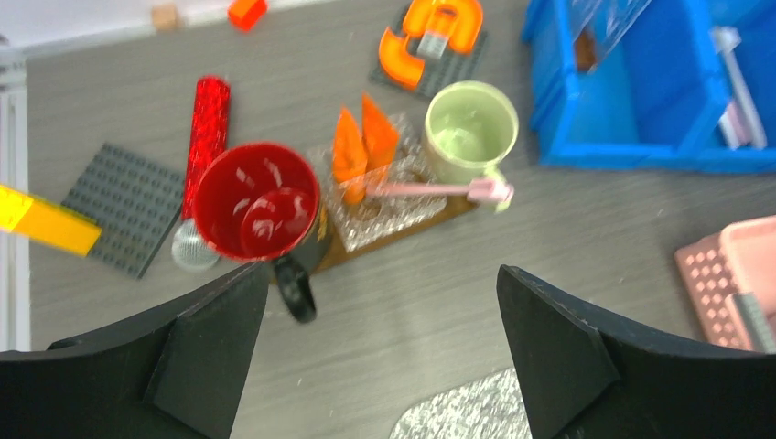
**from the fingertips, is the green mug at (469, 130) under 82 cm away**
yes

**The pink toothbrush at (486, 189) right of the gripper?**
yes

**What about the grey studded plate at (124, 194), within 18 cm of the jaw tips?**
no

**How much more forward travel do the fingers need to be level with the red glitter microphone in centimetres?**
Approx. 32.7 cm.

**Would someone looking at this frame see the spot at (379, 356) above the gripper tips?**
No.

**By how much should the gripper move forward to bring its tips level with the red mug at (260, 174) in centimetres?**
Around 19.7 cm forward.

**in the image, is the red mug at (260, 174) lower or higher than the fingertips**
In the image, the red mug at (260, 174) appears higher than the fingertips.

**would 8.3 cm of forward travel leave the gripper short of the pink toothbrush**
yes

